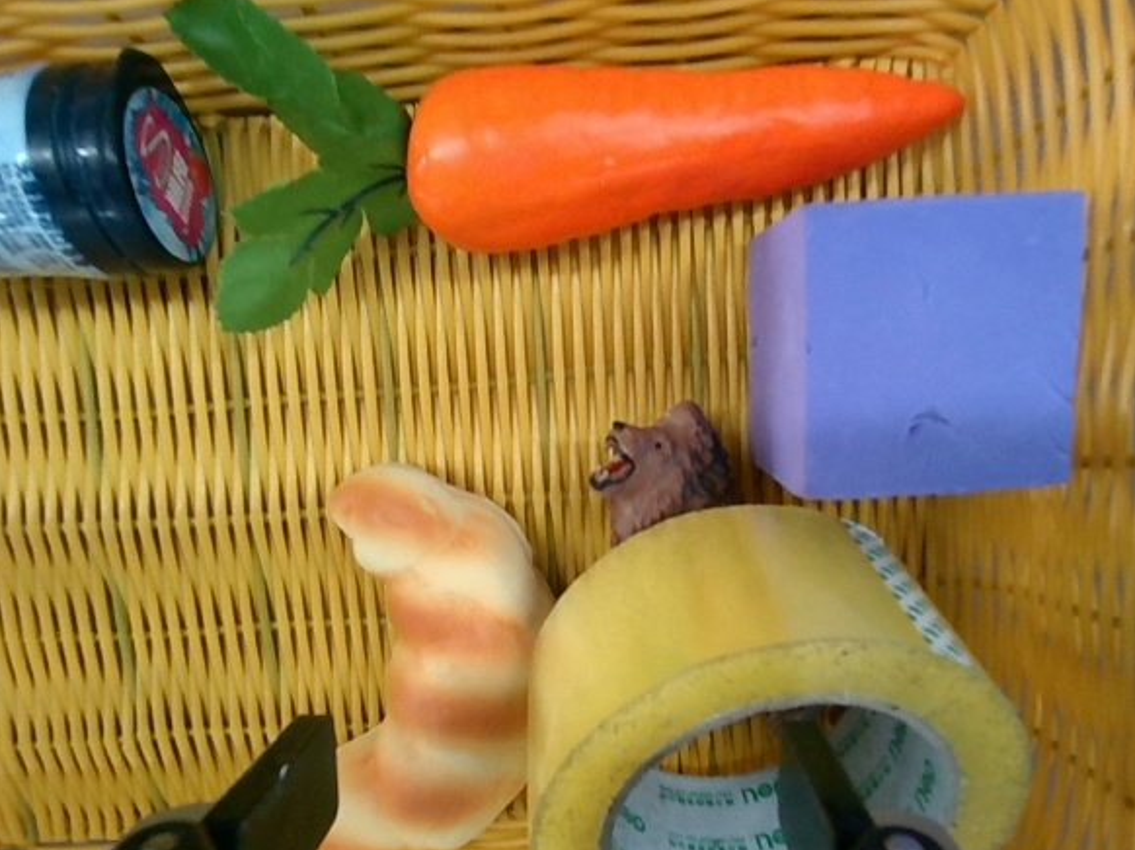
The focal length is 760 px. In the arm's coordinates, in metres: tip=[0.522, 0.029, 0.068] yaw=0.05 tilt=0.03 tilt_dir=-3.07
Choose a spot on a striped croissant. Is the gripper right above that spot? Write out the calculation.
Striped croissant: at (426, 780)
Spot straight below the gripper: (565, 737)
Error right in the image ~ -0.040 m
Error up in the image ~ -0.028 m
Image right, in the arm's axes = (cos(yaw), sin(yaw)) = (cos(0.05), sin(0.05)) = (0.999, 0.050)
Image up, in the arm's axes = (-sin(yaw), cos(yaw)) = (-0.050, 0.999)
Move = error right * image right + error up * image up = -0.040 * (0.999, 0.050) + (-0.028) * (-0.050, 0.999) = (-0.039, -0.030) m
Goal = tip + move = (0.522, 0.029) + (-0.039, -0.030) = (0.483, -0.001) m
Length of the move = sqrt((-0.039)**2 + (-0.030)**2) = 0.049 m
Lined up (within 0.02 m)? 0.049 >= 0.02, so no
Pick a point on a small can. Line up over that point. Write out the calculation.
Small can: at (100, 192)
Spot straight below the gripper: (565, 737)
Error right in the image ~ -0.104 m
Error up in the image ~ 0.121 m
Image right, in the arm's axes = (cos(yaw), sin(yaw)) = (cos(0.05), sin(0.05)) = (0.999, 0.050)
Image up, in the arm's axes = (-sin(yaw), cos(yaw)) = (-0.050, 0.999)
Move = error right * image right + error up * image up = -0.104 * (0.999, 0.050) + 0.121 * (-0.050, 0.999) = (-0.110, 0.116) m
Goal = tip + move = (0.522, 0.029) + (-0.110, 0.116) = (0.412, 0.145) m
Length of the move = sqrt((-0.110)**2 + 0.116**2) = 0.160 m
Lined up already (within 0.02 m)? 0.160 >= 0.02, so no
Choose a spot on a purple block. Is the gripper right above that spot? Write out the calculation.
Purple block: at (915, 322)
Spot straight below the gripper: (565, 737)
Error right in the image ~ 0.074 m
Error up in the image ~ 0.087 m
Image right, in the arm's axes = (cos(yaw), sin(yaw)) = (cos(0.05), sin(0.05)) = (0.999, 0.050)
Image up, in the arm's axes = (-sin(yaw), cos(yaw)) = (-0.050, 0.999)
Move = error right * image right + error up * image up = 0.074 * (0.999, 0.050) + 0.087 * (-0.050, 0.999) = (0.070, 0.091) m
Goal = tip + move = (0.522, 0.029) + (0.070, 0.091) = (0.592, 0.120) m
Length of the move = sqrt(0.070**2 + 0.091**2) = 0.115 m
Lined up (within 0.02 m)? 0.115 >= 0.02, so no
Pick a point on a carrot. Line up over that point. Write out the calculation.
Carrot: at (529, 156)
Spot straight below the gripper: (565, 737)
Error right in the image ~ -0.009 m
Error up in the image ~ 0.130 m
Image right, in the arm's axes = (cos(yaw), sin(yaw)) = (cos(0.05), sin(0.05)) = (0.999, 0.050)
Image up, in the arm's axes = (-sin(yaw), cos(yaw)) = (-0.050, 0.999)
Move = error right * image right + error up * image up = -0.009 * (0.999, 0.050) + 0.130 * (-0.050, 0.999) = (-0.015, 0.129) m
Goal = tip + move = (0.522, 0.029) + (-0.015, 0.129) = (0.507, 0.158) m
Length of the move = sqrt((-0.015)**2 + 0.129**2) = 0.130 m
Lined up already (within 0.02 m)? 0.130 >= 0.02, so no
